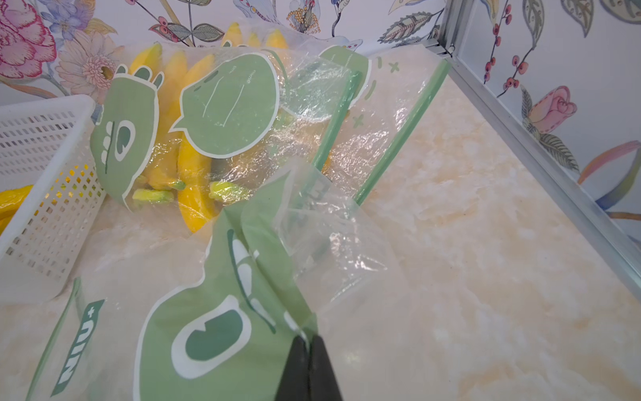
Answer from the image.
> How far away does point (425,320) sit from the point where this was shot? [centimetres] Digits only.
26.1
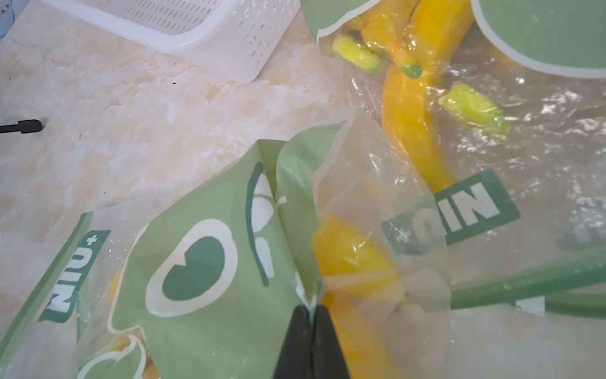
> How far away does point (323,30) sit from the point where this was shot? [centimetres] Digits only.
20.3
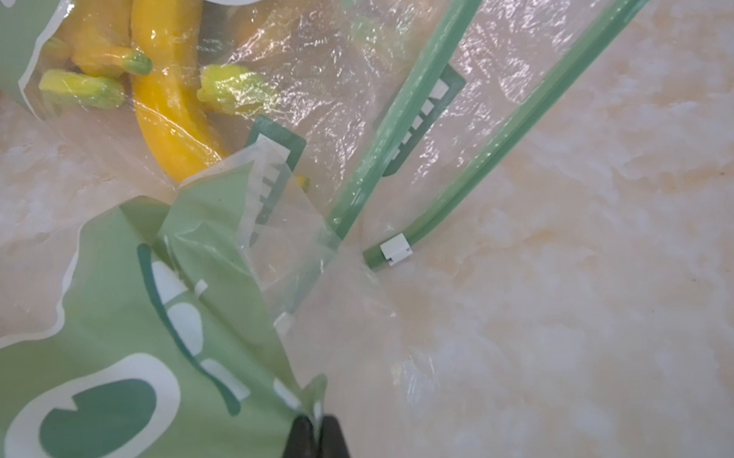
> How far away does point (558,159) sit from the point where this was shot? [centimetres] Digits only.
25.7
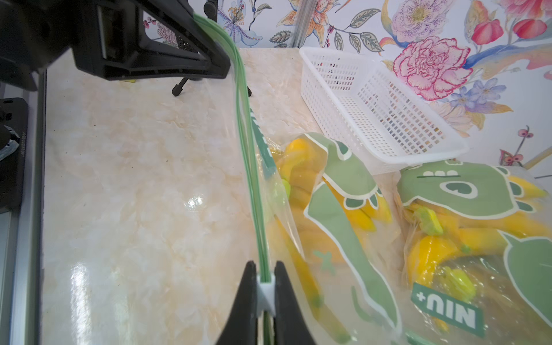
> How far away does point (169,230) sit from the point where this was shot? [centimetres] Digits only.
26.5
